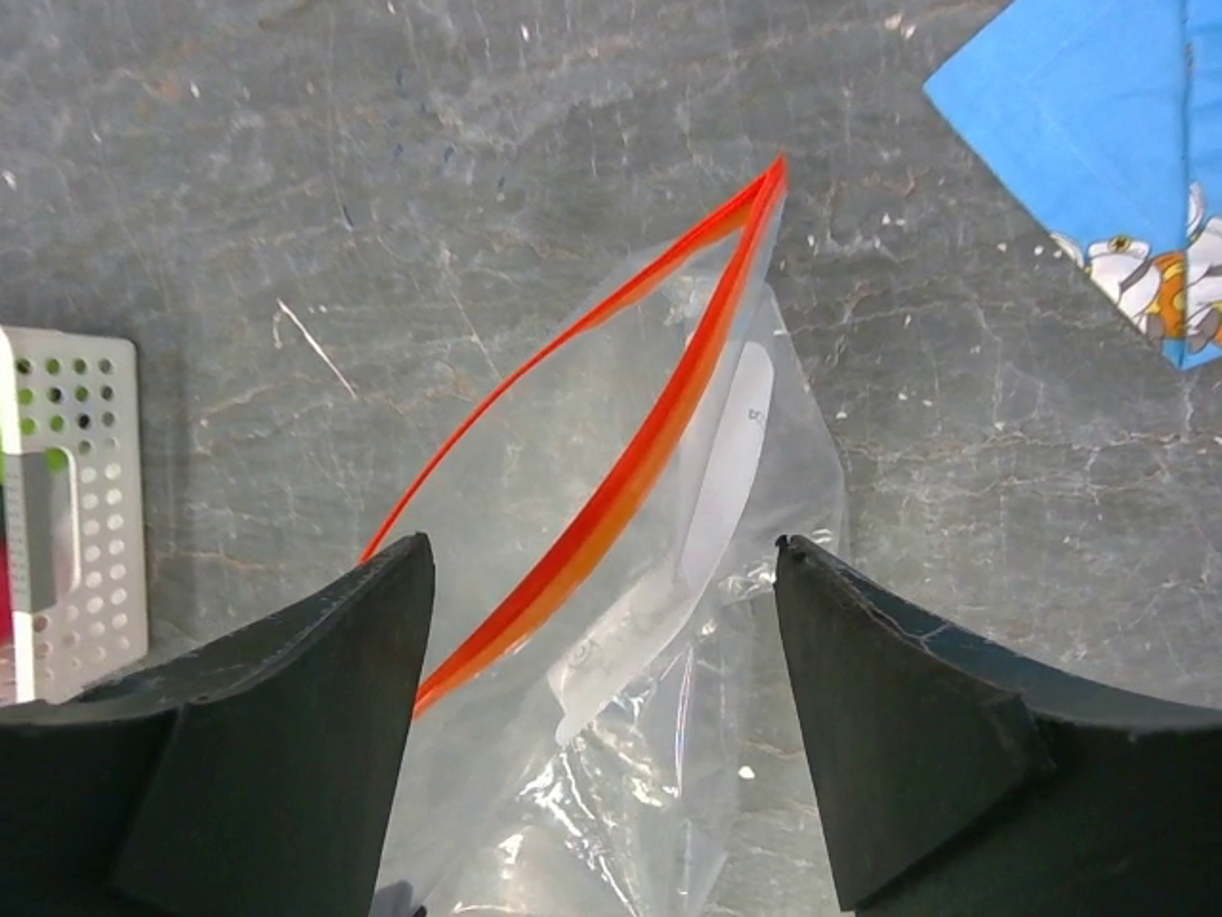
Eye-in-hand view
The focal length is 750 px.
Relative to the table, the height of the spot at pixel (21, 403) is 7.3cm.
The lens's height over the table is 34.2cm.
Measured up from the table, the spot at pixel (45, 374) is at 5.9cm.
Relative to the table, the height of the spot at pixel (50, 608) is 6.7cm.
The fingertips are 20.2cm off the table.
